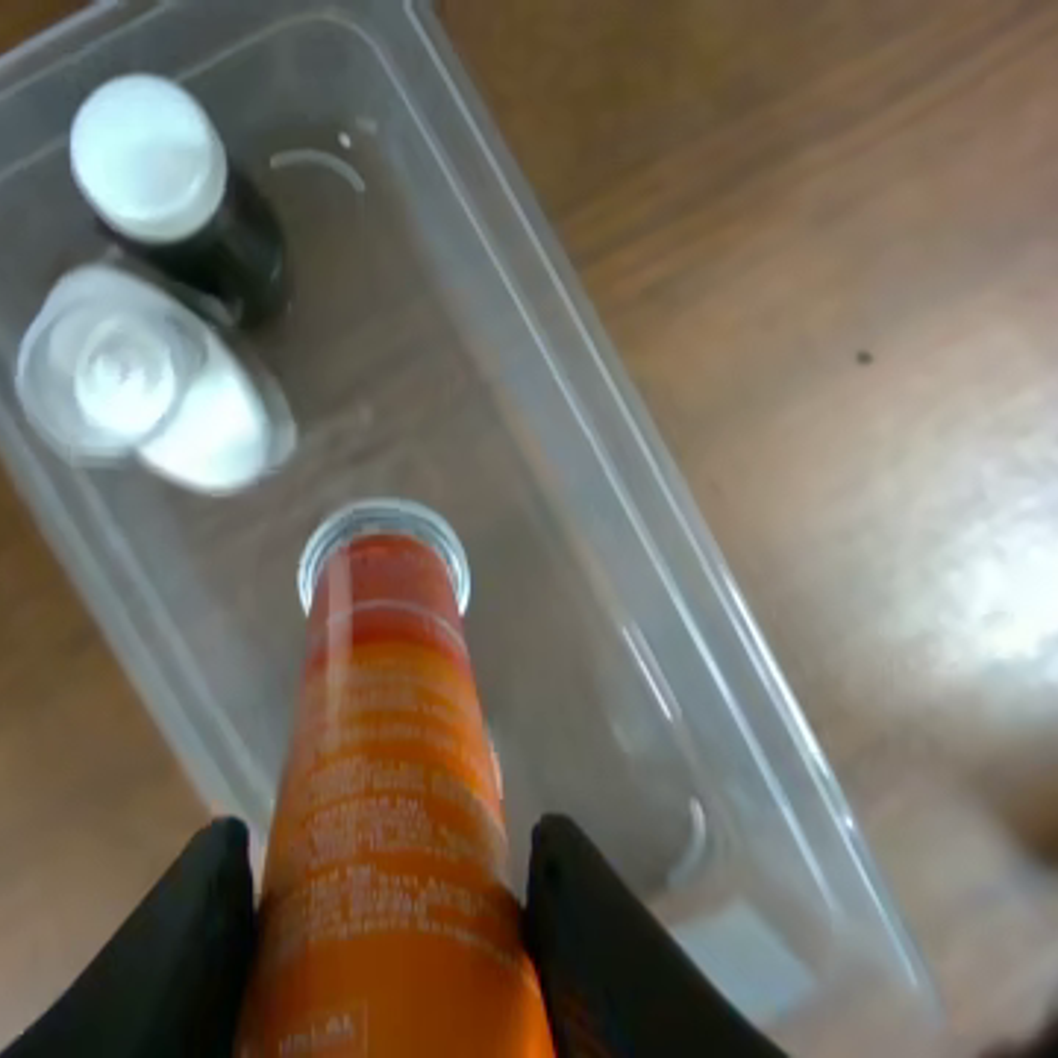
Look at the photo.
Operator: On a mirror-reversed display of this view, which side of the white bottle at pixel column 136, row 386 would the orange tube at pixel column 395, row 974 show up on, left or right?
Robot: Left
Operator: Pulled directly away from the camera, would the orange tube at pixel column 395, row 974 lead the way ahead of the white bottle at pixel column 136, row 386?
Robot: No
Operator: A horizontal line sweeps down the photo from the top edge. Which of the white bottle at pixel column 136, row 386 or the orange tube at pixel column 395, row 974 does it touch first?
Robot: The white bottle
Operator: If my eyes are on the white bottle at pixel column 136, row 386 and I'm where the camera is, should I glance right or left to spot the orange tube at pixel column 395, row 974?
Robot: Right
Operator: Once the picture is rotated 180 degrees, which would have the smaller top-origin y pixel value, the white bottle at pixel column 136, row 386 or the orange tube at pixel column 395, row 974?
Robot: The orange tube
